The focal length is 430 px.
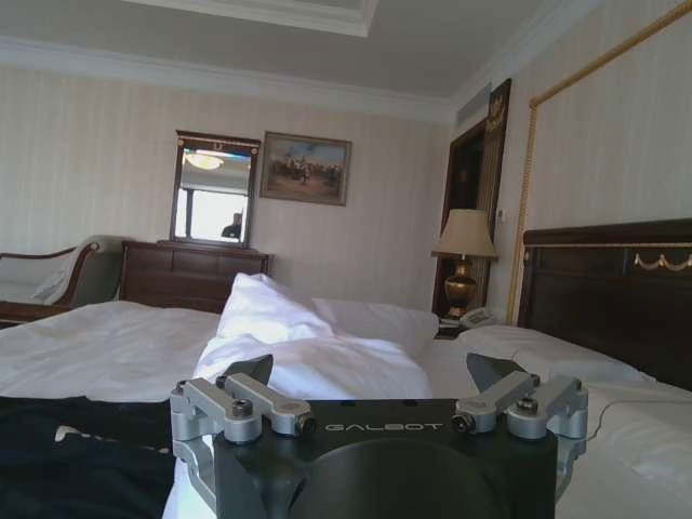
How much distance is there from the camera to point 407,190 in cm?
399.8

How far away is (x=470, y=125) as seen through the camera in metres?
3.53

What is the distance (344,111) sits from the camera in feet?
12.82

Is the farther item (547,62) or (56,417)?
(547,62)

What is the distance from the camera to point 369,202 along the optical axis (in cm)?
396.7

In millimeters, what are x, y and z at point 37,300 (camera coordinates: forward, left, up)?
(3078, 2241, -256)

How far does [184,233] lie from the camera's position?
12.373 ft

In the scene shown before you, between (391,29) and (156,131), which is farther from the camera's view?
(156,131)

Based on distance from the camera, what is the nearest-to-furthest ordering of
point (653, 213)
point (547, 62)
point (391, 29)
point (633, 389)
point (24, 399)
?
point (24, 399) < point (633, 389) < point (653, 213) < point (547, 62) < point (391, 29)

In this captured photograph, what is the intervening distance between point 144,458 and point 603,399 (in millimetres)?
1032

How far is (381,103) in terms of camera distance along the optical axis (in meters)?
3.94

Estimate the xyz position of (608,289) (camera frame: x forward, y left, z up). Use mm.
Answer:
(1680, -1036, -97)

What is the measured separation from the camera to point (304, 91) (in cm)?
386.5

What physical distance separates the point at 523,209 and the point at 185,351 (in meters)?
2.03

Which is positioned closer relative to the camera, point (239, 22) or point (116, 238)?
point (239, 22)

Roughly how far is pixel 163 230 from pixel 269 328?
3471mm

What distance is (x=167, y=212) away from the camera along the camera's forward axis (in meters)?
3.79

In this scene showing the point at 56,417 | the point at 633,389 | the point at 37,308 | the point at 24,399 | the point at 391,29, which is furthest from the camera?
the point at 391,29

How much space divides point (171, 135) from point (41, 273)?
1596mm

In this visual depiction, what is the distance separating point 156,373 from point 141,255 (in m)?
2.58

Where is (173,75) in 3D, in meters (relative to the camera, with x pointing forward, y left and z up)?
(3.749, 1.525, 1.673)

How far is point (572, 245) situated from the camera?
6.280 ft

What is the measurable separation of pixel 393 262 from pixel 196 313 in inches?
94.53
